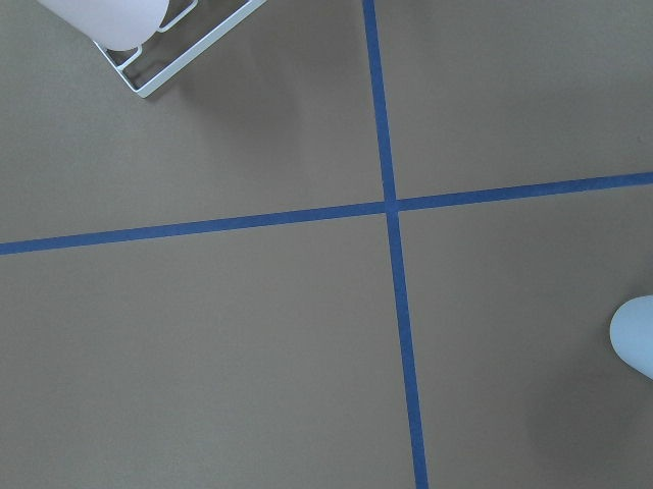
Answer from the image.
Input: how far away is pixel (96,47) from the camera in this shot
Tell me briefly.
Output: The camera sees pixel (96,47) at a depth of 42.4 cm.
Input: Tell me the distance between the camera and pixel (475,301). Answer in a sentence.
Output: As far as I can tell, pixel (475,301) is 38.7 cm from the camera.
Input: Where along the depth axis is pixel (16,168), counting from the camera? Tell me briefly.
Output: The z-distance from the camera to pixel (16,168) is 42.4 cm.
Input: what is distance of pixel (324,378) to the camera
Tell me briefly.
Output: Measured from the camera, pixel (324,378) is 39.4 cm away.
